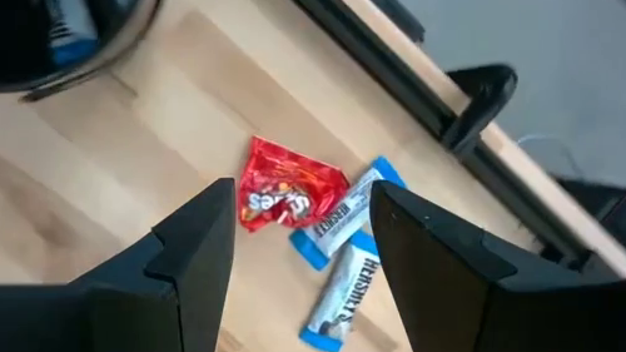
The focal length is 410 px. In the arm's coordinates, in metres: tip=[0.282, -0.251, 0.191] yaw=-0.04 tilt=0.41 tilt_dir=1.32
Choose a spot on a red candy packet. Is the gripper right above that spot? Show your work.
Red candy packet: at (293, 187)
Going straight down, the gripper lands at: (267, 167)
Offset right in the image ≈ 0.019 m
Offset up in the image ≈ -0.015 m
Image right, in the arm's axes = (cos(yaw), sin(yaw)) = (cos(-0.04), sin(-0.04)) = (0.999, -0.040)
Image up, in the arm's axes = (-sin(yaw), cos(yaw)) = (0.040, 0.999)
Move = offset right · image right + offset up · image up = 0.019 · (0.999, -0.040) + (-0.015) · (0.040, 0.999) = (0.018, -0.016) m
Goal = tip + move = (0.282, -0.251) + (0.018, -0.016) = (0.300, -0.267) m
Length of the move = √(0.018² + (-0.016)²) = 0.024 m
Lined up (within 0.02 m)? 0.024 ≥ 0.02, so no
